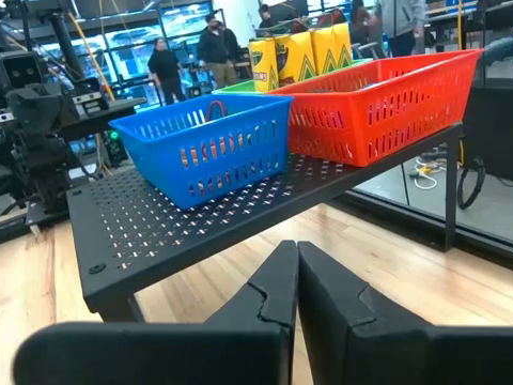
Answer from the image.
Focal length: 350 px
| the red basket seen at <390, 101> left-right offset | right by 72 mm |
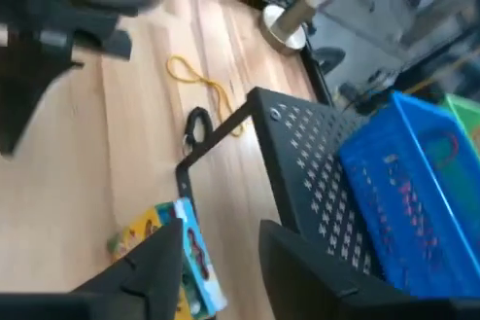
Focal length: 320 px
| the blue basket seen at <436, 215> left-right offset | right by 129 mm |
